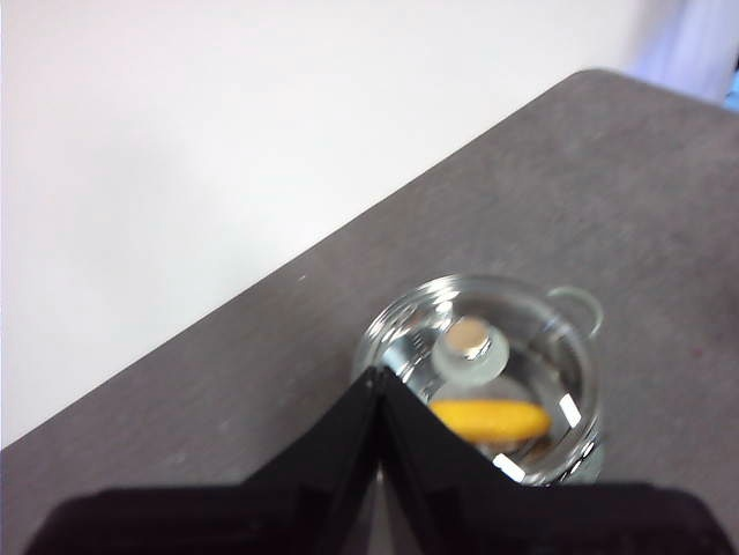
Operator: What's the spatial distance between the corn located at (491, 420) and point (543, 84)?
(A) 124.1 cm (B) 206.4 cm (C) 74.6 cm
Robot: C
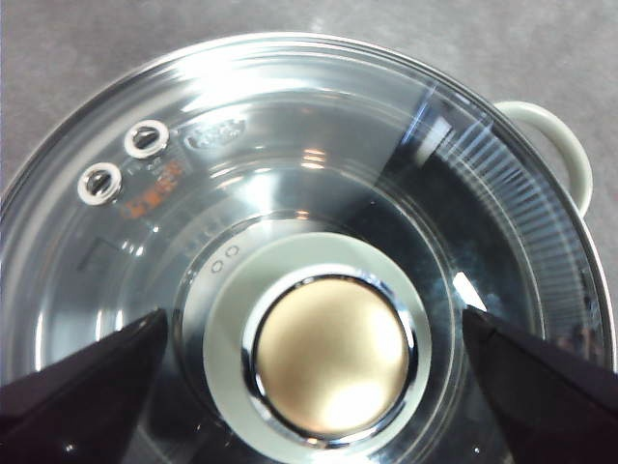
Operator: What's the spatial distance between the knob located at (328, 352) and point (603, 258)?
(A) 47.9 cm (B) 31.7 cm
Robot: B
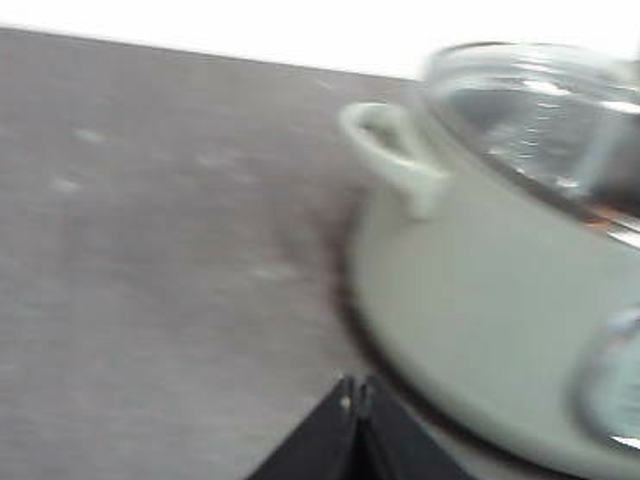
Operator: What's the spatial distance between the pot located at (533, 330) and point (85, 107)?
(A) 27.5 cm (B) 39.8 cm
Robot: B
